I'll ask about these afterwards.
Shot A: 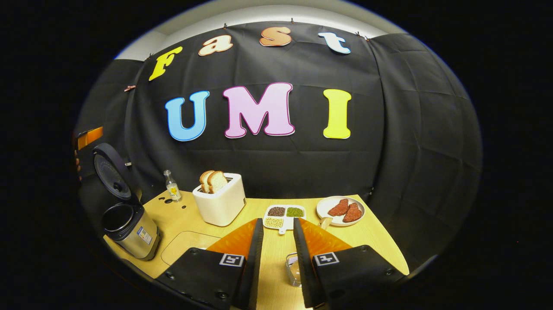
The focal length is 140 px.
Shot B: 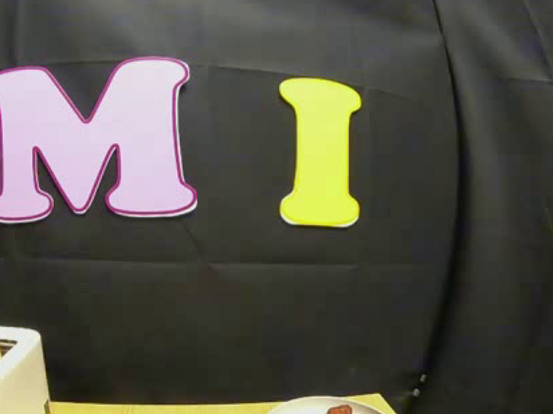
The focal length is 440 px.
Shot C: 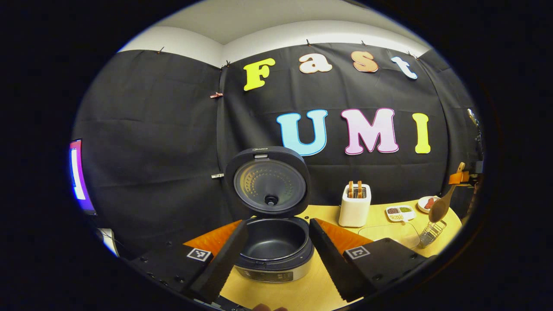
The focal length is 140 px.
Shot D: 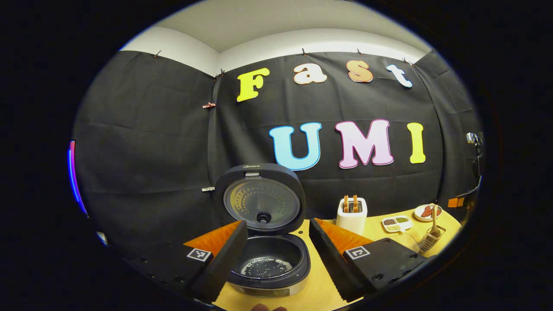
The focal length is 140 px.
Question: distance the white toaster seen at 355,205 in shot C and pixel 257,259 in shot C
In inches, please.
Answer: Approximately 17.3 inches.

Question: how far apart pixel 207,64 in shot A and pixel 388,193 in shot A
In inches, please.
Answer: About 55.4 inches, straight-line.

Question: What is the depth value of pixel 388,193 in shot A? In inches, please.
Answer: 24.2 inches from the camera.

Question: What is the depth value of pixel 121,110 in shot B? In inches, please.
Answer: It's 26.1 inches away.

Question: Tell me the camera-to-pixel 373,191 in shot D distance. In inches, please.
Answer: 26.8 inches or so.

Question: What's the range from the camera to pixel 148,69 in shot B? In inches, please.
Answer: 26.7 inches or so.

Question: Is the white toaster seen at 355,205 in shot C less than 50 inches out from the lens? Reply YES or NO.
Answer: YES

